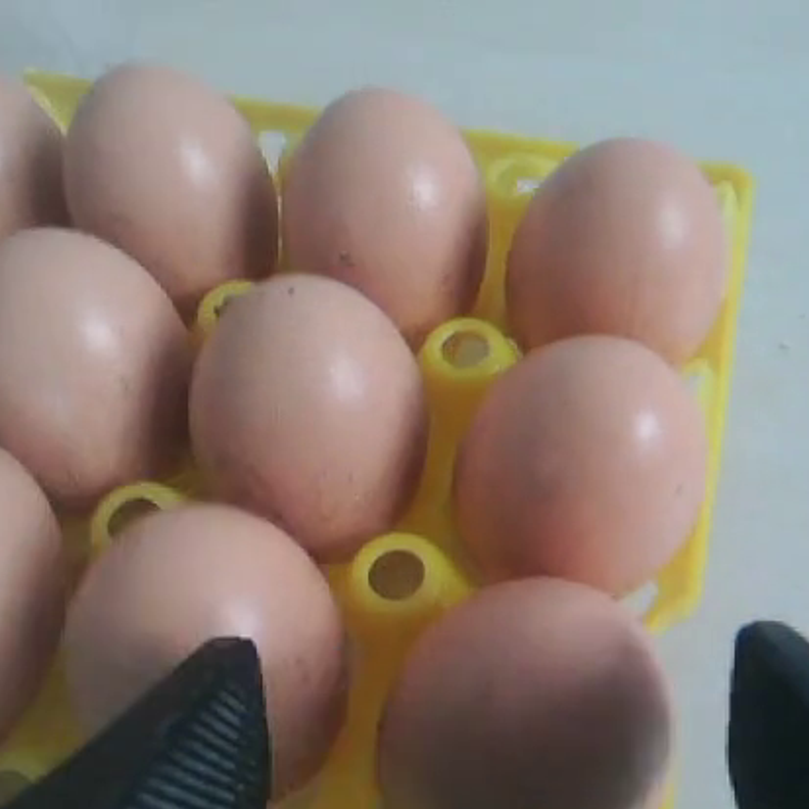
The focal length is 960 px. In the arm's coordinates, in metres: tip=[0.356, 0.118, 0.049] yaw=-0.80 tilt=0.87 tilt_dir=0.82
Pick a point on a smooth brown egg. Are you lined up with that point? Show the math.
Smooth brown egg: at (525, 737)
Spot straight below the gripper: (496, 712)
Offset right in the image ≈ 0.003 m
Offset up in the image ≈ -0.003 m
Image right, in the arm's axes = (cos(yaw), sin(yaw)) = (cos(-0.80), sin(-0.80)) = (0.697, -0.717)
Image up, in the arm's axes = (-sin(yaw), cos(yaw)) = (0.717, 0.697)
Move = offset right × image right + offset up × image up = 0.003 × (0.697, -0.717) + (-0.003) × (0.717, 0.697) = (0.000, -0.004) m
Target = tip + move = (0.356, 0.118) + (0.000, -0.004) = (0.356, 0.114) m
Length of the move = √(0.000² + (-0.004)²) = 0.004 m
Lined up (within 0.02 m)? 0.004 < 0.02, so yes
